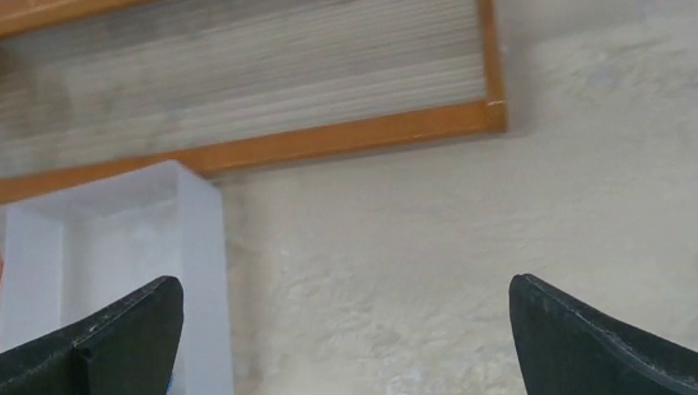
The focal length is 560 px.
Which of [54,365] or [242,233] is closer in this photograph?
[54,365]

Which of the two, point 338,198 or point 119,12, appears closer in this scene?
point 338,198

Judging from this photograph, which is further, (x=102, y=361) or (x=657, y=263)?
(x=657, y=263)

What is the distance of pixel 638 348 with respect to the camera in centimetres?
9.1

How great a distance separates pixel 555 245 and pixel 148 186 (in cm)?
28.1

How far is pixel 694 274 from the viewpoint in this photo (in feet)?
1.012

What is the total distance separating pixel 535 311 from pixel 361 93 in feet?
0.982

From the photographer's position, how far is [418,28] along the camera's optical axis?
1.346ft

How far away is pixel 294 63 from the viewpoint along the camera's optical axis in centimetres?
43.3

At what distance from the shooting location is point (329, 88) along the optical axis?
0.417 meters

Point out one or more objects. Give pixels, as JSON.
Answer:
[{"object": "tray", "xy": [195, 296]}]

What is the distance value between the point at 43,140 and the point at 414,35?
33.3 cm

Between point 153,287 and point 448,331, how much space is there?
24.2cm

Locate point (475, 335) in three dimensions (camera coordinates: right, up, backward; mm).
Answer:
(77, -84, -333)

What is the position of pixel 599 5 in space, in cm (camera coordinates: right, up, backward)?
(16.8, 12.8, -37.6)

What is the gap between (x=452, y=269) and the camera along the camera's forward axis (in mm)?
349

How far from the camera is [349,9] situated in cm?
43.3

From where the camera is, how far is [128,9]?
19.73 inches
